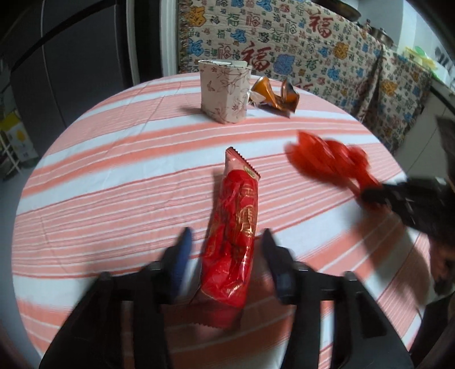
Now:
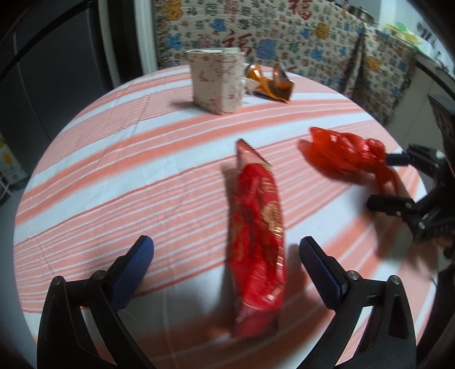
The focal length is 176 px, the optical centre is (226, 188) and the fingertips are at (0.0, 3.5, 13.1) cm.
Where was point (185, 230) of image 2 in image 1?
[170, 223]
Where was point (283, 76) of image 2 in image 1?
[289, 91]
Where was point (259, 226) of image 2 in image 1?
[232, 226]
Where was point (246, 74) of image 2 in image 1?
[253, 87]
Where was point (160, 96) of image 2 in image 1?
[172, 100]
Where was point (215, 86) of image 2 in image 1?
[221, 96]
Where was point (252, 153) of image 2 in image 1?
[239, 161]
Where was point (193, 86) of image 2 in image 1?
[201, 94]
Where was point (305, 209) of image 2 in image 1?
[288, 219]
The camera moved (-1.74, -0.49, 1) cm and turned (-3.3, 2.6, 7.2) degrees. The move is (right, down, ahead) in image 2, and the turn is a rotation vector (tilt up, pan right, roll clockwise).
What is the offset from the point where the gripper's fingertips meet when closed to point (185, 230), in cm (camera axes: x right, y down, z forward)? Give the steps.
Match in image 1: (170, 223)
Lens distortion: too large to triangulate
Estimated depth ≈ 11.8 cm
Right of the camera = (x - centre x) × depth / focal length = (185 - 226) × 11.8 / 176 = -2.7 cm
Down from the camera = (y - centre y) × depth / focal length = (230 - 188) × 11.8 / 176 = 2.8 cm
From the fingertips = (right, down, depth) - fingertips = (-2.7, 2.8, 11.8) - (0.0, 3.5, 13.1) = (-2.7, -0.7, -1.3) cm
Would closing now pinch that exact spot? maybe
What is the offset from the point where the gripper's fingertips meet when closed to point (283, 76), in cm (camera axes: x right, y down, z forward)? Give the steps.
Match in image 1: (289, 91)
Lens distortion: too large to triangulate
Estimated depth ≈ 20.8 cm
Right of the camera ≈ 8.3 cm
Down from the camera ≈ -16.4 cm
From the fingertips = (right, down, depth) - fingertips = (8.3, -16.4, 20.8) - (0.0, 3.5, 13.1) = (8.3, -19.9, 7.7) cm
Would closing now pinch that exact spot? no
